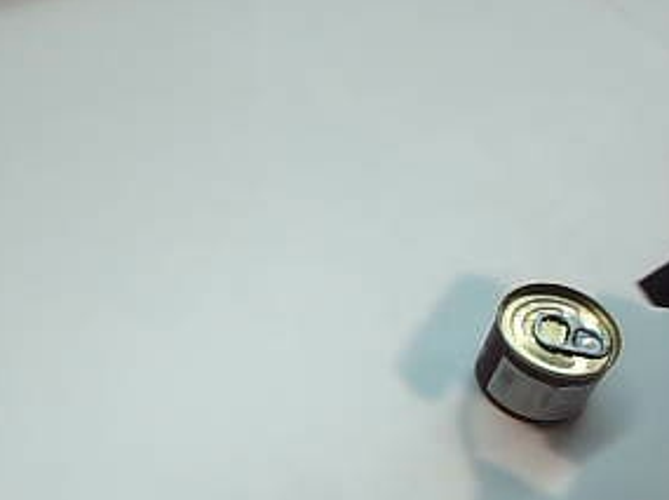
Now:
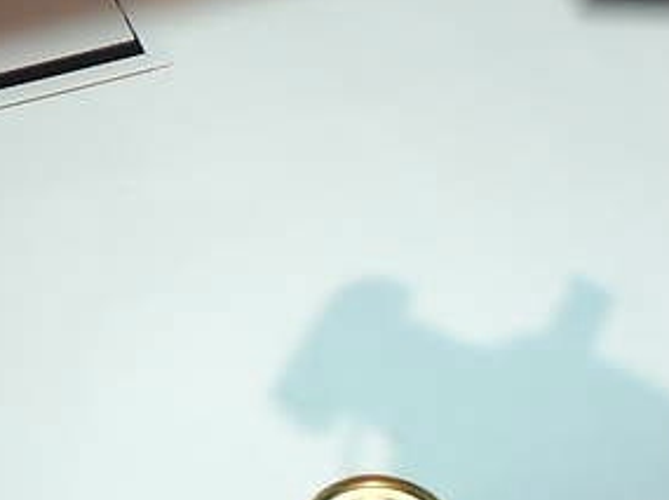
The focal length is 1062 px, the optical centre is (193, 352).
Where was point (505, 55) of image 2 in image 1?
[130, 91]
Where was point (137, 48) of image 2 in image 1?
out of view
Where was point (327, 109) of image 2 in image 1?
out of view
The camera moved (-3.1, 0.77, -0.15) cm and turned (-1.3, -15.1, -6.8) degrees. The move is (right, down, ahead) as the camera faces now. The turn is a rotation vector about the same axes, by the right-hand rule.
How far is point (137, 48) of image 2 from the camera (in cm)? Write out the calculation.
Match in image 1: out of view, so can't triangulate
Depth ~ 60.9 cm
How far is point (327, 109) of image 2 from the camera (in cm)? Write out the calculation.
Match in image 1: out of view, so can't triangulate
Depth ~ 57.0 cm
